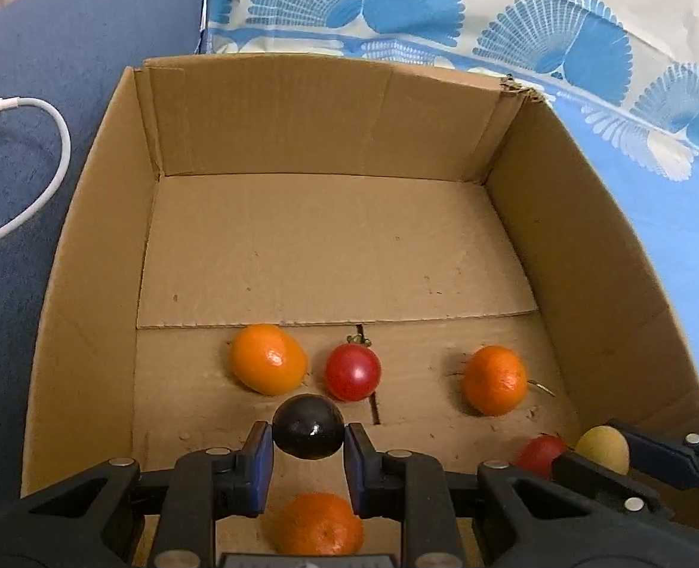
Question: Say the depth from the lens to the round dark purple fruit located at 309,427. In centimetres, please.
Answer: 13.9 cm.

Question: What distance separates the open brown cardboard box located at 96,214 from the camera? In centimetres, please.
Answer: 18.1 cm.

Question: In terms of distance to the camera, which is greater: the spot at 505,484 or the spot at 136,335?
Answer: The spot at 136,335.

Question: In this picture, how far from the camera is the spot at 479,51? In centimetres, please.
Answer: 53.1 cm.

